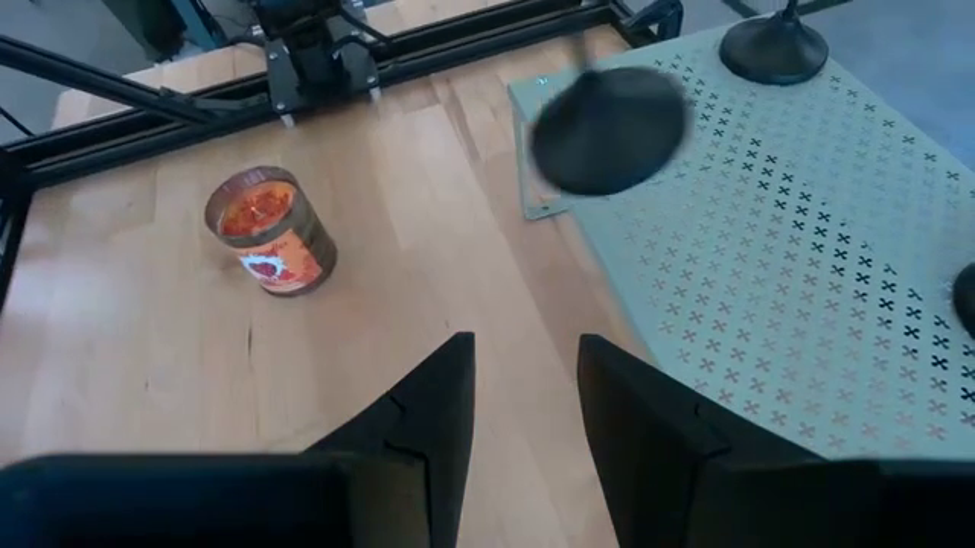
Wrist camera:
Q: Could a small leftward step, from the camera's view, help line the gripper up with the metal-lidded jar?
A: yes
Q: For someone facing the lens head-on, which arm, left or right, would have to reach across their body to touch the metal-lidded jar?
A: left
